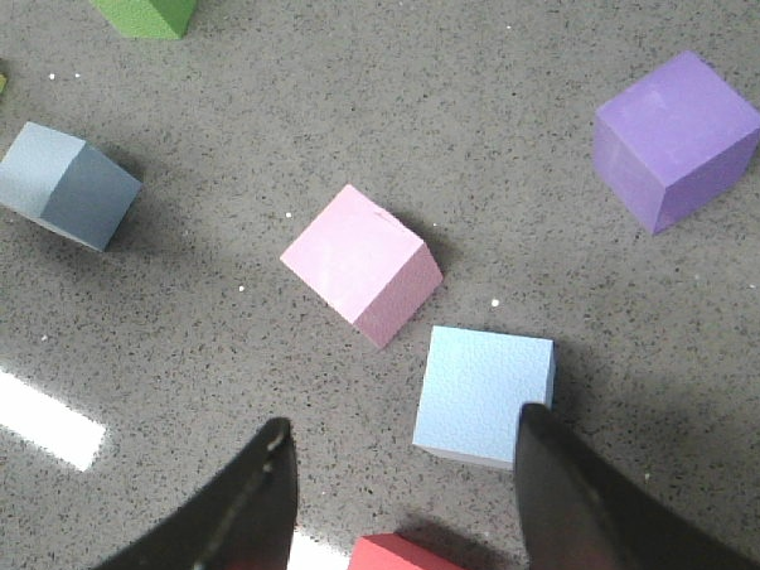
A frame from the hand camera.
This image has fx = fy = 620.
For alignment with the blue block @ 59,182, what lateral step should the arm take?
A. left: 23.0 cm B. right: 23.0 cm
A.
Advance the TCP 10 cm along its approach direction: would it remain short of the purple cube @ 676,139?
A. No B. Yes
B.
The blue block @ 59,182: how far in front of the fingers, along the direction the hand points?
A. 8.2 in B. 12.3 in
B.
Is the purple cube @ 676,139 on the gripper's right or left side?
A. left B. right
B.
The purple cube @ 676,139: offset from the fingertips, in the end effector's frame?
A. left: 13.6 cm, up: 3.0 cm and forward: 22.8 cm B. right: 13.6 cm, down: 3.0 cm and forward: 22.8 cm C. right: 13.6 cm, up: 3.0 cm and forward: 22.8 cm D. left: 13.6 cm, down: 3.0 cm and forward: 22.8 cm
C.
